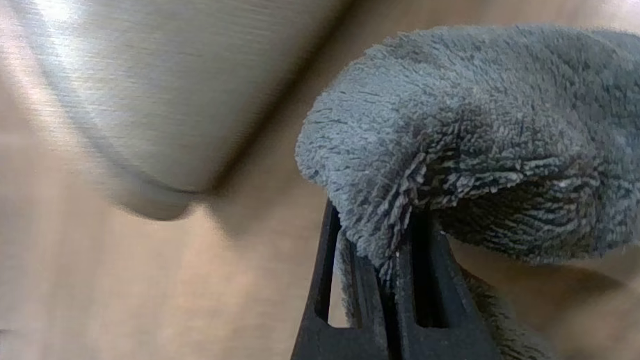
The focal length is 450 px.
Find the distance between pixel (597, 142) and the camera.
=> Its depth is about 120 mm.
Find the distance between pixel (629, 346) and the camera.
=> Its depth is about 183 mm.
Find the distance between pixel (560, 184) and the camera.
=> Its depth is about 117 mm.
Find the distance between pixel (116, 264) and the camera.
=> Its depth is about 481 mm.
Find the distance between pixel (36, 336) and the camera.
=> Its depth is about 667 mm.
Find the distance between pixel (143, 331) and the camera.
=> Its depth is about 453 mm.
